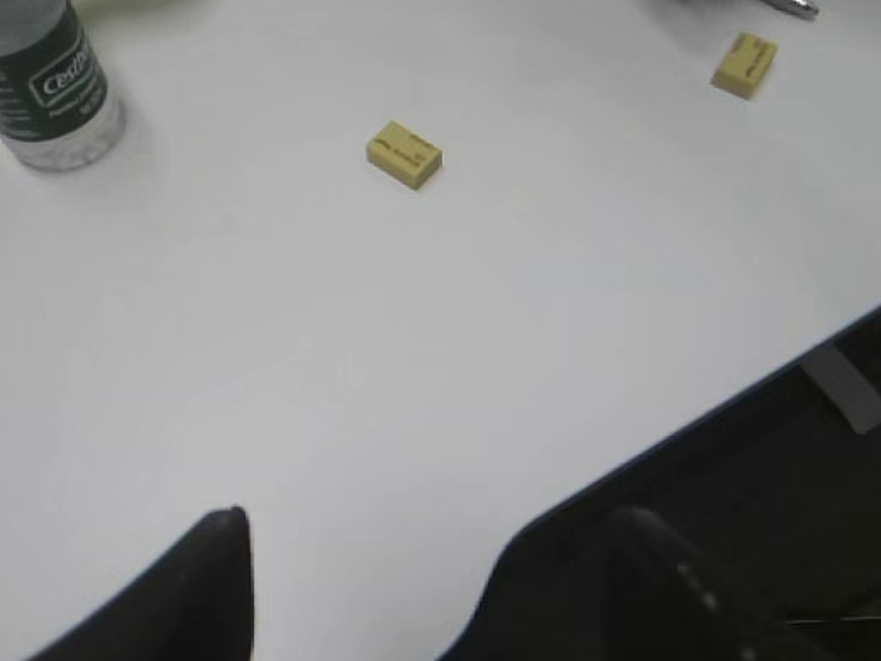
Rotate the picture 270 degrees clockwise. Does the small yellow eraser block at column 397, row 151 end up below or above the bottle at column 5, row 27?
A) above B) below
A
Excluding the object nearer the left edge of the view, which one remains, the bottle at column 5, row 27 or the small yellow eraser block at column 397, row 151?
A) the bottle B) the small yellow eraser block
B
